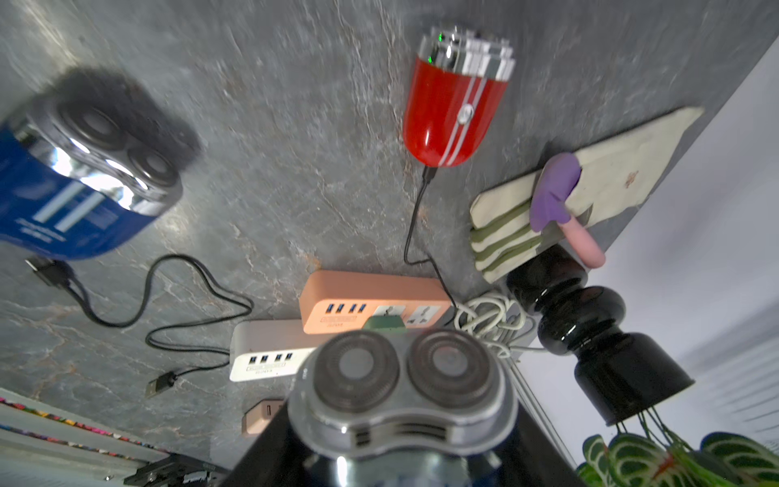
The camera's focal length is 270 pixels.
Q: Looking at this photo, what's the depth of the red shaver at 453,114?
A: ~152mm
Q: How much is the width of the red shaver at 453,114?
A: ~51mm
